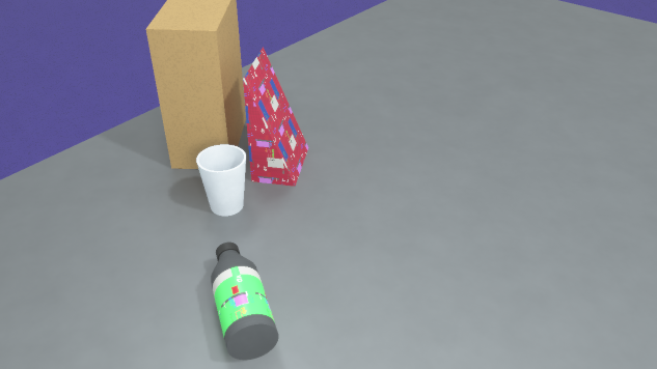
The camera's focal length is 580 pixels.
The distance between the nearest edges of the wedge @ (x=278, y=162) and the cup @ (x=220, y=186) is 0.034 m.
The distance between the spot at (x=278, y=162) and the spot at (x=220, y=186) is 0.116 m.
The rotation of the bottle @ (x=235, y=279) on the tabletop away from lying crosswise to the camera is 71°.
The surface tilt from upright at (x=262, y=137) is 0°.
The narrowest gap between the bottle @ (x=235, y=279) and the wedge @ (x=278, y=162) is 0.183 m.
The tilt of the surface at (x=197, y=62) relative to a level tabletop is 90°.
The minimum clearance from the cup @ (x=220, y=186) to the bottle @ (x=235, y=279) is 0.100 m.
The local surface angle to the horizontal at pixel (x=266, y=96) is 68°.
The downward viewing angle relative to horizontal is 37°.
